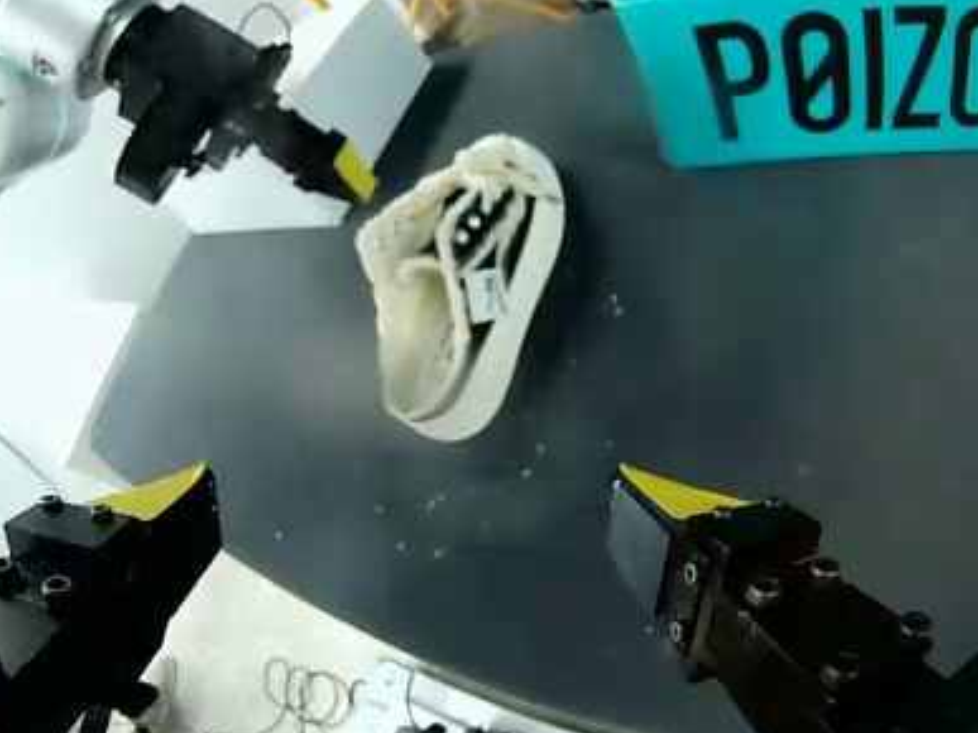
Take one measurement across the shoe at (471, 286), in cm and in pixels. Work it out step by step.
True size ≈ 14.0 cm
Edge pixels: (355, 244), (535, 310)
Size in the image = √((535 - 355)² + (310 - 244)²) = 192 px
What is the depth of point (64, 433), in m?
1.11
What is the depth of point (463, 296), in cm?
34.8
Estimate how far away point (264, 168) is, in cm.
55.1
